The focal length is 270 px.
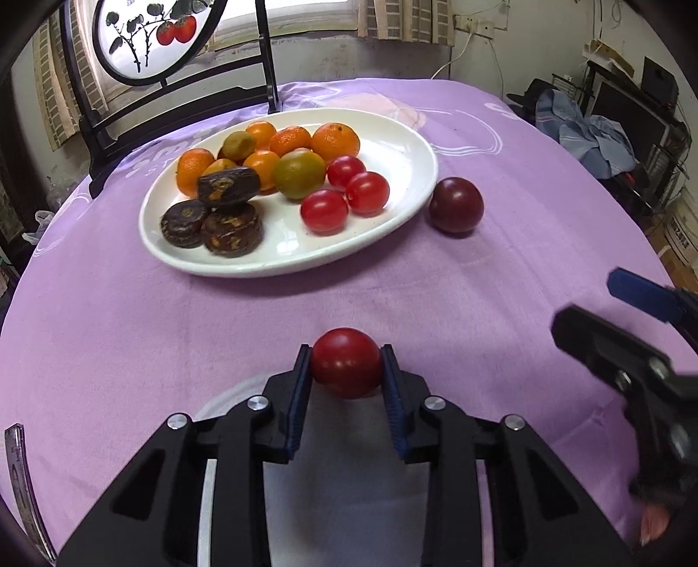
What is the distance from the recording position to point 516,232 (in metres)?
0.183

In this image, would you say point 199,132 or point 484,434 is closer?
point 484,434

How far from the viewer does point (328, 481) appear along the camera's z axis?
10.1 cm

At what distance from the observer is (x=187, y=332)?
145 millimetres

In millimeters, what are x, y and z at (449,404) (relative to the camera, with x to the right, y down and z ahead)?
(34, 38, 77)

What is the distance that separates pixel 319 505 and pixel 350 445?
3.5 centimetres

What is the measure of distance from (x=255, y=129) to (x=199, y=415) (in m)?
0.262

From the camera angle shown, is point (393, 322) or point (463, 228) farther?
point (463, 228)

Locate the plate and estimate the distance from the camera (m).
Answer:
[405,148], 0.223 m

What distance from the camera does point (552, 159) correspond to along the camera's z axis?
0.837ft

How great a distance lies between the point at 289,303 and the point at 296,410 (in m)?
0.084

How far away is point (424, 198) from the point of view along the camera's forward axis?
0.498 ft

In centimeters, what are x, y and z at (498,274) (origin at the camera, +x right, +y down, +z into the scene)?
(10.6, -0.8, 16.3)

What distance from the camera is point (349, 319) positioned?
0.149 meters

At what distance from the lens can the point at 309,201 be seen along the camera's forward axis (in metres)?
0.162

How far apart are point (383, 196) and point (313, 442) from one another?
153 millimetres

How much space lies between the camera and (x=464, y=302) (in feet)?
0.502

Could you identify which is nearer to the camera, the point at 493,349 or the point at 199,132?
the point at 493,349
